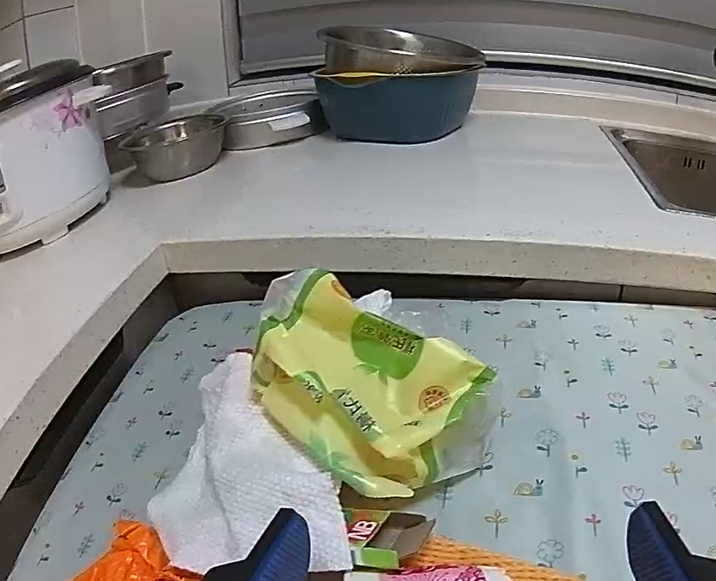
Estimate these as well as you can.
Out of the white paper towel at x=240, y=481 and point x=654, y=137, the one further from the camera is point x=654, y=137.
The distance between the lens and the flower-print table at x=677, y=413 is 13.8 inches.
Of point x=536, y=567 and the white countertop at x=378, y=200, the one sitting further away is the white countertop at x=378, y=200.
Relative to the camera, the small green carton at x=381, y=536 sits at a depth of 10.2 inches.
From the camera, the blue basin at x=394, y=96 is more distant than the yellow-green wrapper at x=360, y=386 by 16.2 inches.
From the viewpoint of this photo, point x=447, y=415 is 11.7 inches away.
